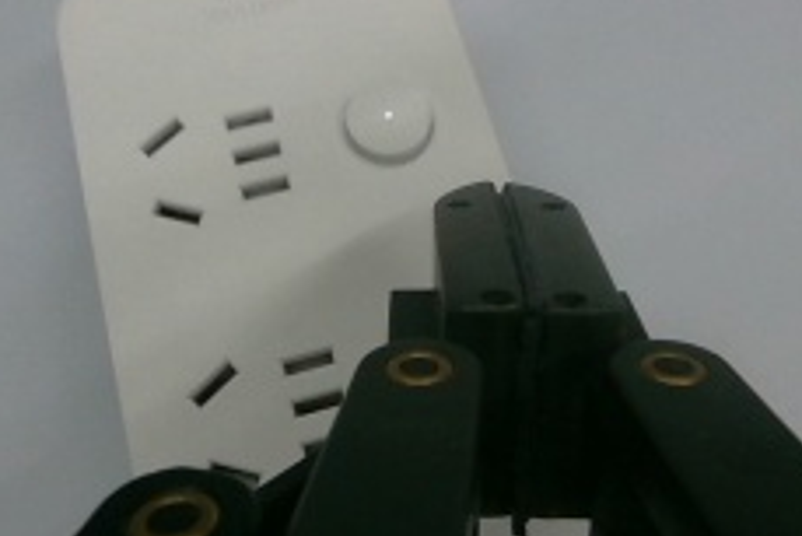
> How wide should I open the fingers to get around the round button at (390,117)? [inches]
0.6 inches
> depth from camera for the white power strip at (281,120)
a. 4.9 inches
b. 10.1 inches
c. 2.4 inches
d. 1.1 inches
a.
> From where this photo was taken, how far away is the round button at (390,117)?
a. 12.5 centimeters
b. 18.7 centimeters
a.
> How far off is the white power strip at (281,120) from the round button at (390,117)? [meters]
0.018 meters
